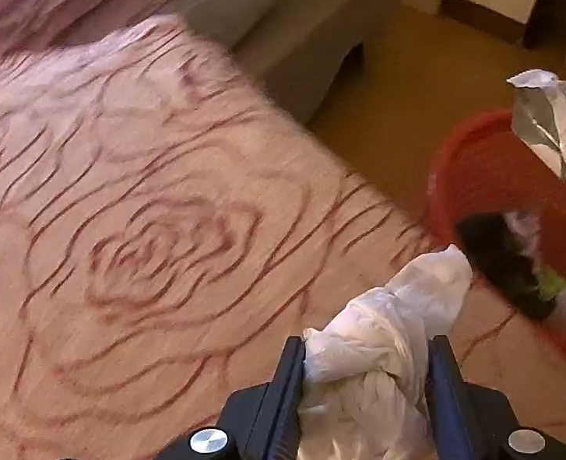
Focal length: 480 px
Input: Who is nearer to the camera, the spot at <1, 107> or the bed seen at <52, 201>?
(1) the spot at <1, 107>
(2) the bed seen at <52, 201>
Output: (2)
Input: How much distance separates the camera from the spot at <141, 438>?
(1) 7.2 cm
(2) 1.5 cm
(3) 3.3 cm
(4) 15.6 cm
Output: (4)
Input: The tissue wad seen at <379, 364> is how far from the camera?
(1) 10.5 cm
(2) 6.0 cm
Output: (1)
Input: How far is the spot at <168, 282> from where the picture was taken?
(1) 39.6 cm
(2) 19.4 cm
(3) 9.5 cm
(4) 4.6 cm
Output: (2)
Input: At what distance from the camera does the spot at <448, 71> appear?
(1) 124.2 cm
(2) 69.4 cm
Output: (1)
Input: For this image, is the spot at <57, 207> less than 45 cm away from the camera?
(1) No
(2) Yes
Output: (2)
